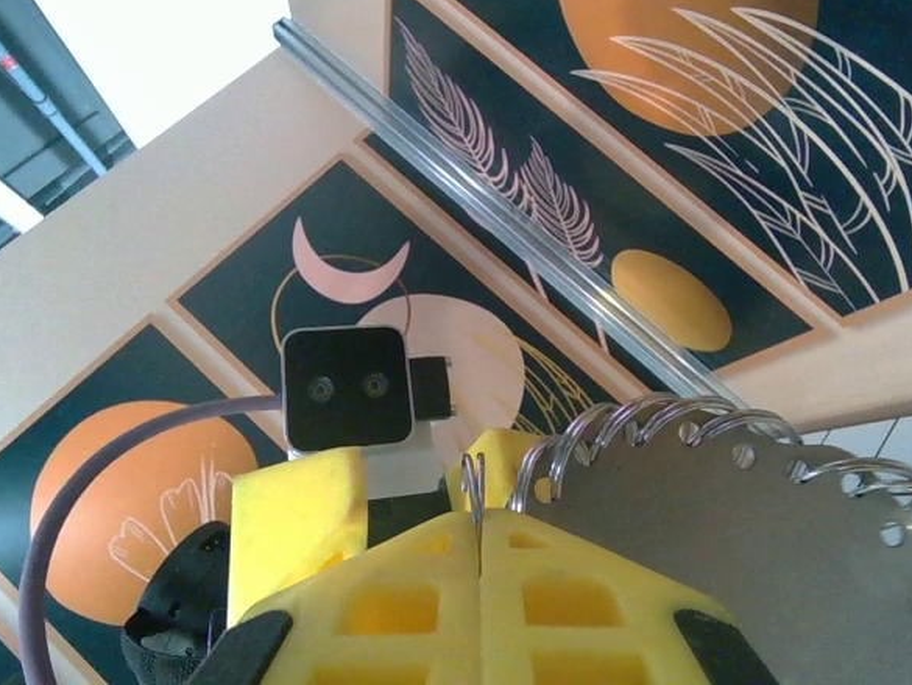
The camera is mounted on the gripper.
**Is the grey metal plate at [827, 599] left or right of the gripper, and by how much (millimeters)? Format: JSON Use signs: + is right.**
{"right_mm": 83}

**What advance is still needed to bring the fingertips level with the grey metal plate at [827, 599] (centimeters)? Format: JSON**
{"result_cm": 3.1}

